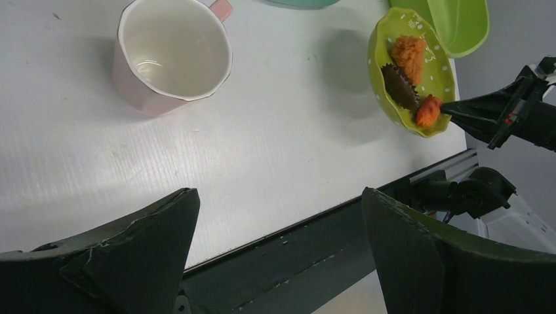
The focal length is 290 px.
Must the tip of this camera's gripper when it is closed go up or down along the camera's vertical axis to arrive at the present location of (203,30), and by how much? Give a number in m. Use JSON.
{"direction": "up", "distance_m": 0.126}

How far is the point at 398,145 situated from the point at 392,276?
0.49 m

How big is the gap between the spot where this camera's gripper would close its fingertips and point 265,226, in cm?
23.9

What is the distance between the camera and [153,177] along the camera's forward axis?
0.30 metres

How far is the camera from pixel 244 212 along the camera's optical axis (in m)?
0.36

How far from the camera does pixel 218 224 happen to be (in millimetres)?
340

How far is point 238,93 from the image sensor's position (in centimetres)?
36.1

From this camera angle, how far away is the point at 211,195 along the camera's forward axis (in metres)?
0.34

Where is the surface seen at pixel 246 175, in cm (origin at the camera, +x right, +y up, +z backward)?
(-4.6, -2.0, -36.4)

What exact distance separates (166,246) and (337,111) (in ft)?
1.29

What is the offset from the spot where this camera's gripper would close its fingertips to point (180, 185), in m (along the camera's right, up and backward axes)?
(-0.111, -0.010, -0.167)

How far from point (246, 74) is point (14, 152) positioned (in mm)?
246

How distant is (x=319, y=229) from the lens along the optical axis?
1.415 ft

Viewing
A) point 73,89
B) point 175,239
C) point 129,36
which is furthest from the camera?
point 73,89

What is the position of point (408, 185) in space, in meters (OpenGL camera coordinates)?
(0.254, -0.051, -0.568)

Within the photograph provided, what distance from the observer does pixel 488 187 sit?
1.526 feet

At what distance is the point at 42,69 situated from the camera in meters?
0.25

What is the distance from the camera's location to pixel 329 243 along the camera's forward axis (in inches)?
17.42

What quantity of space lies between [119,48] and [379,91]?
313mm

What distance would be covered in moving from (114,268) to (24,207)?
23.9cm

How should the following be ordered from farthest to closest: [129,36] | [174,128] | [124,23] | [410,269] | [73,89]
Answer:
1. [174,128]
2. [73,89]
3. [129,36]
4. [124,23]
5. [410,269]

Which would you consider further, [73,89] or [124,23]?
[73,89]

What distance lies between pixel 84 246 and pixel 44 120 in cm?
24.6

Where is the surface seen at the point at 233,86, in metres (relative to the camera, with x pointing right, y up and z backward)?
(-0.061, 0.093, -0.357)

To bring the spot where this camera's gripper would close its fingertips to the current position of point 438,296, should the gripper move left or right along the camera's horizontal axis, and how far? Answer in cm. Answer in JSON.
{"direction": "right", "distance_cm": 4.4}

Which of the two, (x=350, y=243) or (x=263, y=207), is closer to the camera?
(x=263, y=207)
